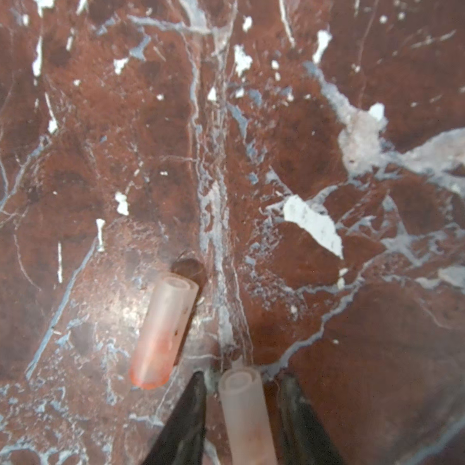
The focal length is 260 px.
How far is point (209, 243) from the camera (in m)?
0.100
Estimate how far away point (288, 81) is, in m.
0.093
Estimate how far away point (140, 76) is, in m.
0.099
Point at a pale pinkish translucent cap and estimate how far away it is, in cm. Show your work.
Pixel: (175, 291)
Opposite edges: (142, 326), (182, 338)
Span in the image = √((182 - 142)² + (338 - 326)²) = 42 px
True span ≈ 1.5 cm
Distance from the camera = focal length · true span / span in the image = 260 · 1.5 / 42 = 9.3 cm
